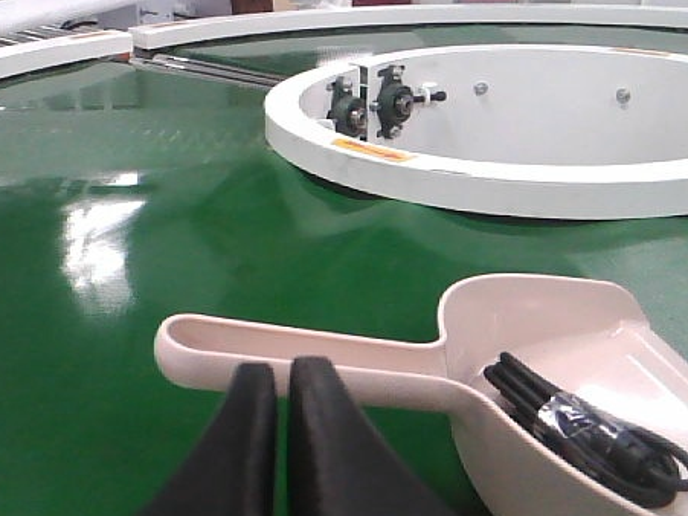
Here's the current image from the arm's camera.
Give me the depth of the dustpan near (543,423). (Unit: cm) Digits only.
35.5
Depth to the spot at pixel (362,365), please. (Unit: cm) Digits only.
30.9
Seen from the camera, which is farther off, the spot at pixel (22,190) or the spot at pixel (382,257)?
spot at pixel (22,190)
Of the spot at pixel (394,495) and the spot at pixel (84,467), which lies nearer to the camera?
spot at pixel (394,495)
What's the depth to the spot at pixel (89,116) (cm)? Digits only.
92.6
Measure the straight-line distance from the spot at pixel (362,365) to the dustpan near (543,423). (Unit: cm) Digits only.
10.0
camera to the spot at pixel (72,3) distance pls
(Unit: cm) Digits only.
166.5
